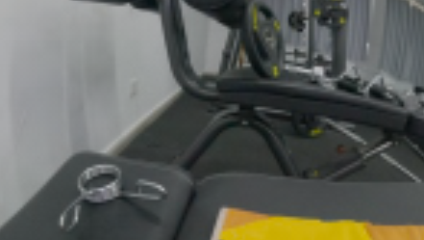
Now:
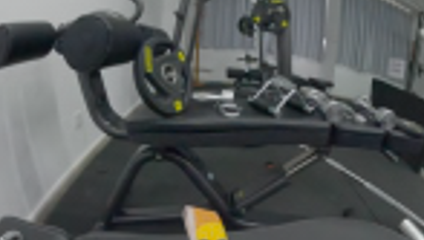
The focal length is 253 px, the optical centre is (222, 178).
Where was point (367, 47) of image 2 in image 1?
[408, 56]
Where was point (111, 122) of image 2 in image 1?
[196, 82]
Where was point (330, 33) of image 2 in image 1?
[373, 38]
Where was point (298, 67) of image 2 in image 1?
hidden
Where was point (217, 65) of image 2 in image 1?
hidden
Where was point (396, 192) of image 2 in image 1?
out of view
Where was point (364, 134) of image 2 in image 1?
out of view
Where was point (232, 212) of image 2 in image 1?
hidden
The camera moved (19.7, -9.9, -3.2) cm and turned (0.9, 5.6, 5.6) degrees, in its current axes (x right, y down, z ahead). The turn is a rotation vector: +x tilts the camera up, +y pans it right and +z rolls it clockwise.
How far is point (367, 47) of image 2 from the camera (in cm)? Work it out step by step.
In image 1: (408, 56)
Lens distortion: too large to triangulate
Depth ≈ 403.2 cm
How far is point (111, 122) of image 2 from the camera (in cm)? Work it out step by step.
In image 1: (196, 82)
Lens distortion: too large to triangulate
Depth ≈ 82.2 cm
